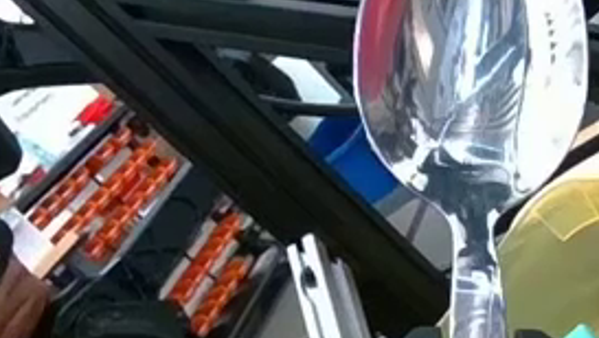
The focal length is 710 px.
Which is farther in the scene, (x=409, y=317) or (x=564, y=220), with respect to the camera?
(x=409, y=317)

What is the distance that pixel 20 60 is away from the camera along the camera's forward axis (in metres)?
0.527

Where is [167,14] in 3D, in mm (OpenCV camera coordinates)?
(-47, -57, 282)

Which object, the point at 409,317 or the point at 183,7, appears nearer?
the point at 183,7

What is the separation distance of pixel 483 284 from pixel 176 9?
20.6 cm

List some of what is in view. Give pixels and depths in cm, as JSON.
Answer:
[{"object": "teal spoon", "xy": [466, 38], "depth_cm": 11.4}]

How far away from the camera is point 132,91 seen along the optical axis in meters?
0.307

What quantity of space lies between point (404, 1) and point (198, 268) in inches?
118.58

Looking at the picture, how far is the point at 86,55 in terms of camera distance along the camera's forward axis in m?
0.305

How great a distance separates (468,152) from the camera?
10.9cm

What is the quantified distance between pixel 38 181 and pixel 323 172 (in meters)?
2.885

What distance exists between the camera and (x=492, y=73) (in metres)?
0.112

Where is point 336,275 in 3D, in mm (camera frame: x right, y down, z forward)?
(18, 48, 318)

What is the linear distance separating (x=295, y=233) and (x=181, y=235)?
0.240m

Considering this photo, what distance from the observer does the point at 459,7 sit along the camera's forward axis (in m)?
0.115

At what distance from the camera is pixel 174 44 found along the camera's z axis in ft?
0.970

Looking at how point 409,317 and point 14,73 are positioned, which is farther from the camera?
point 14,73

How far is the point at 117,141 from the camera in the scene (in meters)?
3.232
